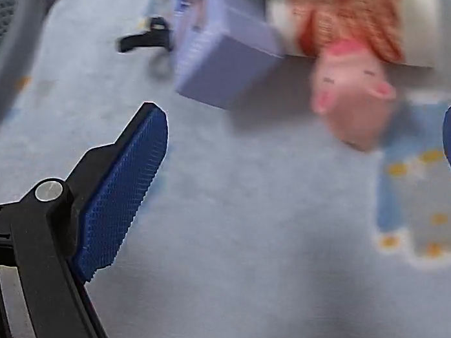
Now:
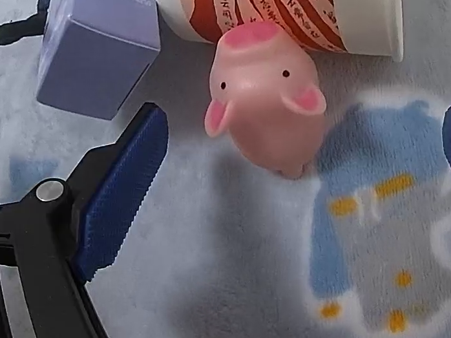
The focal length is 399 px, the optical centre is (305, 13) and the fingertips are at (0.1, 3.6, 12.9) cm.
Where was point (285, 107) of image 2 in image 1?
[369, 94]
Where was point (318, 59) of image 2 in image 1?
[387, 66]
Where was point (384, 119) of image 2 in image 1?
[426, 111]
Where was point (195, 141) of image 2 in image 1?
[290, 125]
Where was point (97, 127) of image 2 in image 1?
[210, 116]
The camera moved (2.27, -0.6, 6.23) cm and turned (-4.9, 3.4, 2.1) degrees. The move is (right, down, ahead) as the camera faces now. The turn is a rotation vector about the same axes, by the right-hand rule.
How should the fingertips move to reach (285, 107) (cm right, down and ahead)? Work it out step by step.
Same point in image 1: (369, 94)
Lens distortion: small
Without the rotation = (369, 94) rotated by (4.9, -3.4, -2.1) degrees = (346, 57)
Shift in x = 346 - 285 = 61 px
Pixels from centre = 346 - 305 = 41 px
Depth = (focal length * move right - pixels from centre * move ahead) / shift = (399 * 2.27 - 41 * 6.23) / 61 = (905.73 - 255.43) / 61 = 650.3 / 61 = 10.7 cm
Right of the camera = (x - centre x) * depth / focal length = (285 - 305) * 10.7 / 399 = -0.5 cm
Down from the camera = (y - centre y) * depth / focal length = (107 - 13) * 10.7 / 399 = 2.5 cm
Offset = (right, down, depth) - fingertips = (-0.5, 2.5, 10.7) - (0.1, 3.6, 12.9) = (-0.6, -1.1, -2.2) cm
Would closing now pinch that exact spot? maybe
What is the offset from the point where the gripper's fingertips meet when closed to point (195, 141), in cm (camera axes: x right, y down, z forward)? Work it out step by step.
Same point in image 1: (290, 125)
Lens distortion: too large to triangulate
Estimated depth ~ 13.8 cm
Right of the camera ~ -4.1 cm
Down from the camera ~ 4.7 cm
Offset = (right, down, depth) - fingertips = (-4.1, 4.7, 13.8) - (0.1, 3.6, 12.9) = (-4.2, 1.1, 0.9) cm
Would closing now pinch that exact spot? maybe
